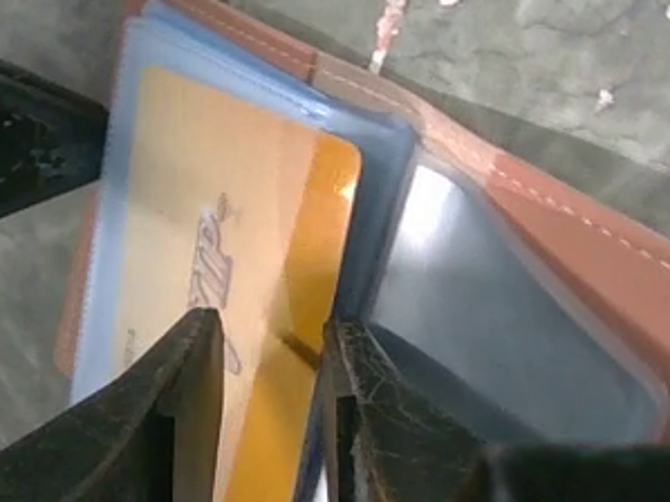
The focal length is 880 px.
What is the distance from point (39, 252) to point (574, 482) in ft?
0.723

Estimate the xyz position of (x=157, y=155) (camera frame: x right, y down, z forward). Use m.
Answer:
(-0.035, -0.019, 0.171)

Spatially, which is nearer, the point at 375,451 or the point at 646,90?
the point at 375,451

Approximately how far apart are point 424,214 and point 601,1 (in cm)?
4.3

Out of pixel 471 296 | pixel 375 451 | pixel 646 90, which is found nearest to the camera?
pixel 375 451

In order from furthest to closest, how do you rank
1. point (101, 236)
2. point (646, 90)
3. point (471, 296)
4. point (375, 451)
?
point (101, 236) > point (471, 296) > point (646, 90) > point (375, 451)

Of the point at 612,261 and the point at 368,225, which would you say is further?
the point at 368,225

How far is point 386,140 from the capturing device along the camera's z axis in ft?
0.474

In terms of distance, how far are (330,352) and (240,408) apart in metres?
0.052

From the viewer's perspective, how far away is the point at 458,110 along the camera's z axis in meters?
0.142

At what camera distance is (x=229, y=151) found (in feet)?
0.516

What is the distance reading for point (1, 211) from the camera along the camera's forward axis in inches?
7.17

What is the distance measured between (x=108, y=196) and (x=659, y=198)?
0.366 ft

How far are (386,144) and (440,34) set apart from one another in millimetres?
20

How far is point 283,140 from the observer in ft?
0.487

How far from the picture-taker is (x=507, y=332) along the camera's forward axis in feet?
0.457

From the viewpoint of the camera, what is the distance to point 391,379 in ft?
0.357

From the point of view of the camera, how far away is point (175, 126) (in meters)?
0.165

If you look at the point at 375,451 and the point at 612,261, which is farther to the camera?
the point at 612,261

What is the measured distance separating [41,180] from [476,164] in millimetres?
95

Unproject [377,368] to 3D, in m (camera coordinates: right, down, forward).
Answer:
(0.005, 0.015, 0.113)

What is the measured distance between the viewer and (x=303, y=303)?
6.02 inches

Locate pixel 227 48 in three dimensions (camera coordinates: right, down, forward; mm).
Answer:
(-20, -37, 161)
